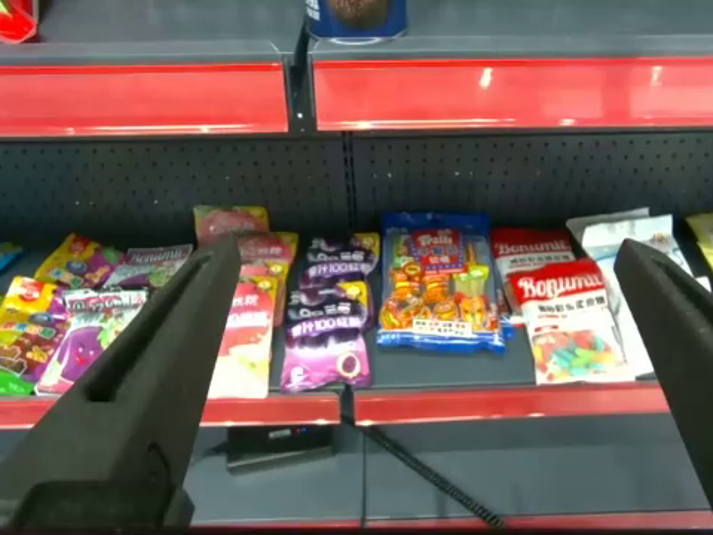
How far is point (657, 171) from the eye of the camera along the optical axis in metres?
0.71

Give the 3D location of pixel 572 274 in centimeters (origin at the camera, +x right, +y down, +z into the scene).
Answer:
(29.2, 1.0, 63.4)

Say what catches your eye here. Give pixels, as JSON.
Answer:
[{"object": "black cable", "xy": [412, 461]}]

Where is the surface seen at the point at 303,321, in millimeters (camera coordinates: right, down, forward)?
(-66, 71, 641)

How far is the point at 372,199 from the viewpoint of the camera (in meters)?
0.74

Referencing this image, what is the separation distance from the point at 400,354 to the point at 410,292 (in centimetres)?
8.4

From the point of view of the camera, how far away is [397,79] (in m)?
0.29

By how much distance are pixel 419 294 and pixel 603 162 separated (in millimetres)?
350

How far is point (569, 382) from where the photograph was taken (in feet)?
1.88

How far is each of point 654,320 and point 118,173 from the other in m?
0.76

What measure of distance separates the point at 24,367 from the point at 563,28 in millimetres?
702

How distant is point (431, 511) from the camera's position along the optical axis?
0.83 meters

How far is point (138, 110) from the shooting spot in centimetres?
30.8

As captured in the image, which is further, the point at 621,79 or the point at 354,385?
the point at 354,385

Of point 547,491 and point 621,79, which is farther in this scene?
point 547,491

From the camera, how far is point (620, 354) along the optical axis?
58.8cm

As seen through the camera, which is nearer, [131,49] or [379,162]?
[131,49]

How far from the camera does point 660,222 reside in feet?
2.19
